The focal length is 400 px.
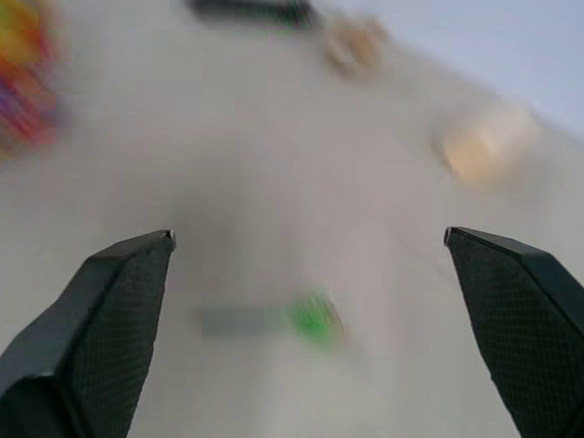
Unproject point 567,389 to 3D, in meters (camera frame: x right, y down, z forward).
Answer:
(0.043, 0.026, 0.062)

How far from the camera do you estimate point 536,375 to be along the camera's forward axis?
6.9cm

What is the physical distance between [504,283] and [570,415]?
0.02m

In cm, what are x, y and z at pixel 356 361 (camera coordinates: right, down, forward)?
(3.6, 7.9, 22.3)

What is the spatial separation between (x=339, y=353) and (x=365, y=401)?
28mm

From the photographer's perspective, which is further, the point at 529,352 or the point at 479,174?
the point at 479,174

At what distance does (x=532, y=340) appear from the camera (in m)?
0.07

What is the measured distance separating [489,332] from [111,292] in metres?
0.07

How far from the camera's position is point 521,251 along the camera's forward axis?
0.251 ft

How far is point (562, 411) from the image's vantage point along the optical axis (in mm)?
63

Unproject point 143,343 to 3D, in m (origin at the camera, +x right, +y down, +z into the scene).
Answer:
(-0.030, 0.025, 0.083)

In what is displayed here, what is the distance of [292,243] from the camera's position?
290mm

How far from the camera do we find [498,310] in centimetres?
8.0

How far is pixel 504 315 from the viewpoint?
7.8 cm

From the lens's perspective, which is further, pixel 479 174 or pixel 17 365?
pixel 479 174

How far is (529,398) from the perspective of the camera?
2.80 inches

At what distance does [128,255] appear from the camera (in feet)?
0.25

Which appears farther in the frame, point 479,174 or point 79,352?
point 479,174

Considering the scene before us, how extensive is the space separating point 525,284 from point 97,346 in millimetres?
73

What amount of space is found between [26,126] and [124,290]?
30.1cm
